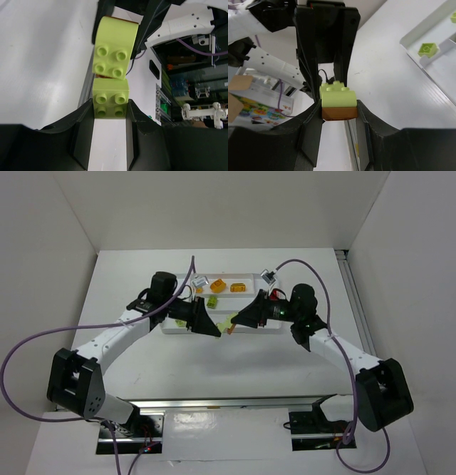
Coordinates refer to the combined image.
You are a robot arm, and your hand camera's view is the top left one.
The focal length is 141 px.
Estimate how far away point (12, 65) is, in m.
0.28
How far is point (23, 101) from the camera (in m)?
0.28
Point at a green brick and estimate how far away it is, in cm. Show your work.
Pixel: (110, 103)
Edge pixels: (109, 118), (111, 78)
Apparent size = √((111 − 109)² + (118 − 78)²) = 40 px
Physical size ≈ 3.9 cm
Depth = focal length × physical size / apparent size = 141 × 3.9 / 40 = 13.7 cm
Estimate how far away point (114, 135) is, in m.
0.49
